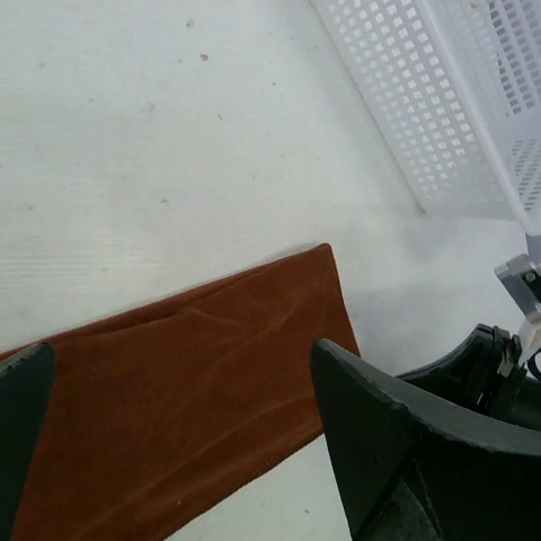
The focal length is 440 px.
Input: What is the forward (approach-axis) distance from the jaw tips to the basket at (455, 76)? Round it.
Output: Approx. 27 cm
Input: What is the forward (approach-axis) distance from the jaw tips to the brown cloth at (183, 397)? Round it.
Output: Approx. 5 cm
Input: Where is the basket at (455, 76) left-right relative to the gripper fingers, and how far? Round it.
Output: 21 cm to the right
